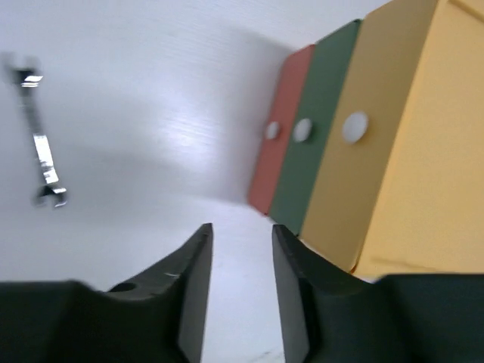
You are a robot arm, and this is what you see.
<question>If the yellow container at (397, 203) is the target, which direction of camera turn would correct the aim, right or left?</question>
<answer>right</answer>
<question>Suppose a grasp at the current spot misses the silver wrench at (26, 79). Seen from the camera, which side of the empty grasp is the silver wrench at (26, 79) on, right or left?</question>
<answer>left</answer>
